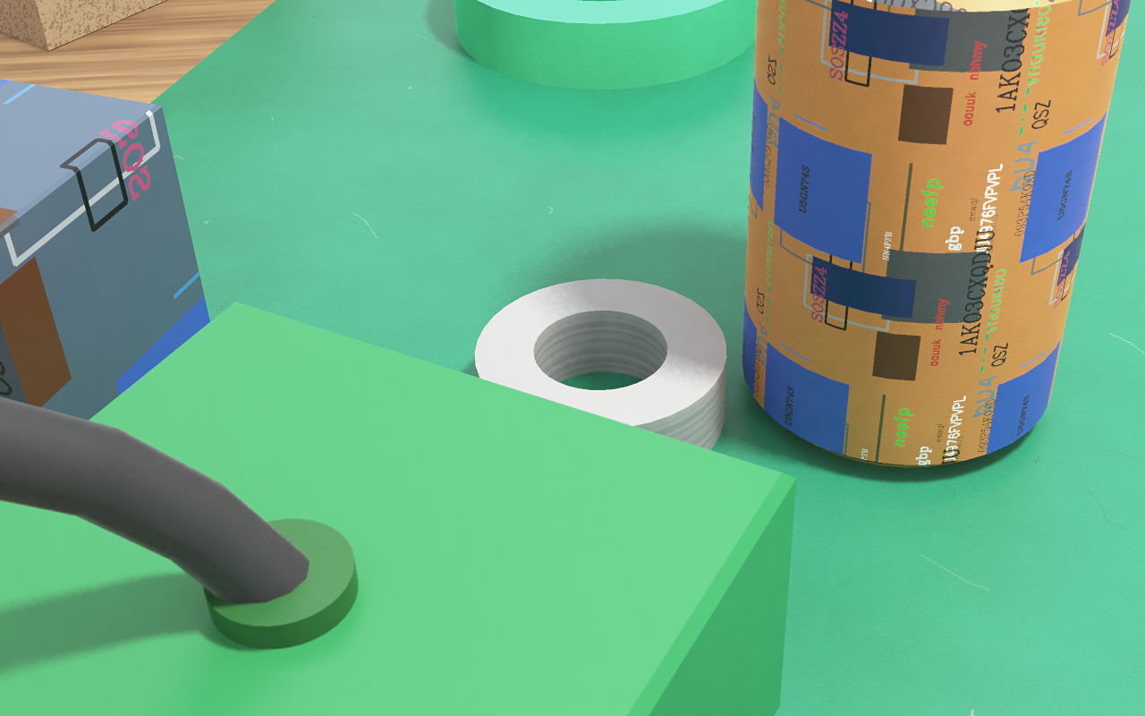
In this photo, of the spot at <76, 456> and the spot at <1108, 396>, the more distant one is the spot at <1108, 396>.
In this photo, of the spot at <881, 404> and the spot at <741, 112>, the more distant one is the spot at <741, 112>.
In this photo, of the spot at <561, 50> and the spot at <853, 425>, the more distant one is the spot at <561, 50>.
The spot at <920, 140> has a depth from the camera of 285 millimeters.
